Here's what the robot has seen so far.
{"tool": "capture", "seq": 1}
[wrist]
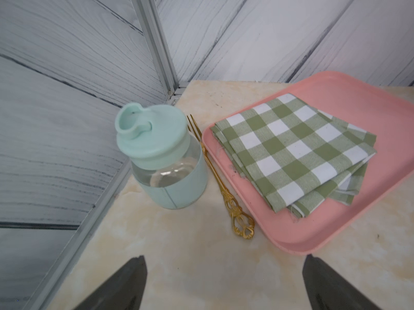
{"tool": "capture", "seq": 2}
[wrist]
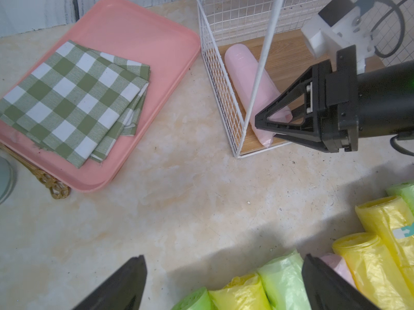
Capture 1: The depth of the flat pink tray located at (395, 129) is 23 centimeters.
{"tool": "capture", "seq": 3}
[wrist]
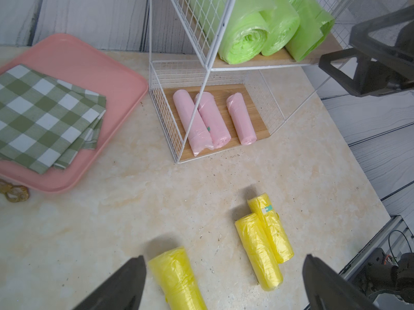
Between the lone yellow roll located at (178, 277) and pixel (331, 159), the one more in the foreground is the lone yellow roll located at (178, 277).
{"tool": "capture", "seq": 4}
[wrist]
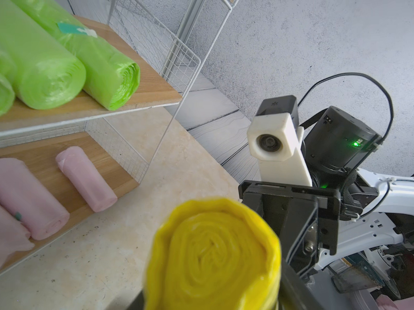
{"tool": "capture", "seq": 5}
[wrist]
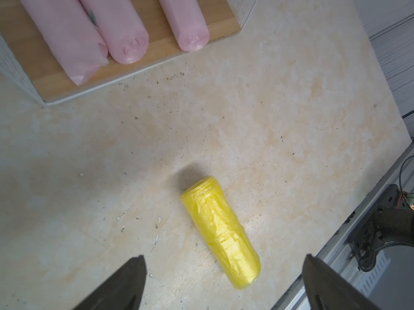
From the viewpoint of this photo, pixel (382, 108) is 48 centimeters away.
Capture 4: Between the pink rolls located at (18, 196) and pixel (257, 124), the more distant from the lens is the pink rolls located at (18, 196).
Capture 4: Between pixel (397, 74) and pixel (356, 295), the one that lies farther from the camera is pixel (356, 295).
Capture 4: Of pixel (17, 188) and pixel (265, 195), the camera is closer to pixel (265, 195).
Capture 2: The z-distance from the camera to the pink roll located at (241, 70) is 26 centimeters.
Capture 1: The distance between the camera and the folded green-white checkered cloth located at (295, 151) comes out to 22 centimeters.
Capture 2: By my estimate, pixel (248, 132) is 25 centimeters from the camera.
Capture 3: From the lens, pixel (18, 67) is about 36 centimeters away.
